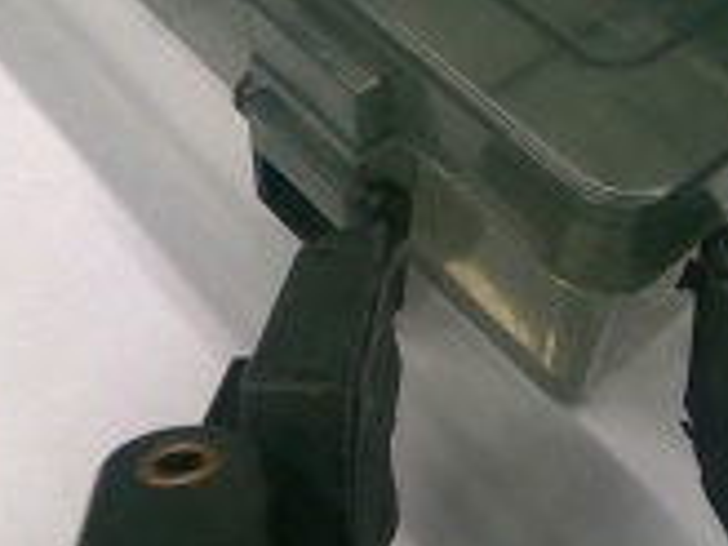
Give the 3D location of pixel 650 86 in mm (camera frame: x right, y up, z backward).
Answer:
(25, 16, -81)

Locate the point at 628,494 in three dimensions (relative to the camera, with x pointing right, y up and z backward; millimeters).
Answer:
(33, -28, -120)

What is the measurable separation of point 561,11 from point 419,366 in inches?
2.26

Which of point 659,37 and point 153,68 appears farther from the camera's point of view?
point 153,68

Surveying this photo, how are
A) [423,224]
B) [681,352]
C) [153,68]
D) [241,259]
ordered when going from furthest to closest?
[153,68] > [241,259] > [681,352] > [423,224]

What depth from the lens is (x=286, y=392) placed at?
69 mm

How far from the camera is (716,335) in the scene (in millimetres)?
85

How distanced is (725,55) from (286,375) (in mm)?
48

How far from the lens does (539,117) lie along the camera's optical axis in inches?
3.10

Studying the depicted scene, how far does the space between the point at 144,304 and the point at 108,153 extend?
0.029m

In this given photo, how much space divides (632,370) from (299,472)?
0.069m

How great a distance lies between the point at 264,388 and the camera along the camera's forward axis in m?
0.069

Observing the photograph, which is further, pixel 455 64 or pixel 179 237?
pixel 179 237

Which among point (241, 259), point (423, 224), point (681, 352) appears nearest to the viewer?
point (423, 224)

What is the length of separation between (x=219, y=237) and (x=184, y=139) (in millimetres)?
20

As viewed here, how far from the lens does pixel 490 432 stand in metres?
0.125

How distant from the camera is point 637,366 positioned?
0.123m

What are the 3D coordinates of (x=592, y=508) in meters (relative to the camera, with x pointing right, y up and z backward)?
(0.029, -0.029, -0.119)

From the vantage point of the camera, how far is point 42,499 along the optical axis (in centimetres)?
12.3

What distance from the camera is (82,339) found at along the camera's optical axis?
13.6 centimetres

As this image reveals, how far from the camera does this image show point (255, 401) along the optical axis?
0.069 meters

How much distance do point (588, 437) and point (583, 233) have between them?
5.4cm

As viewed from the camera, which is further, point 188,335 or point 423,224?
point 188,335
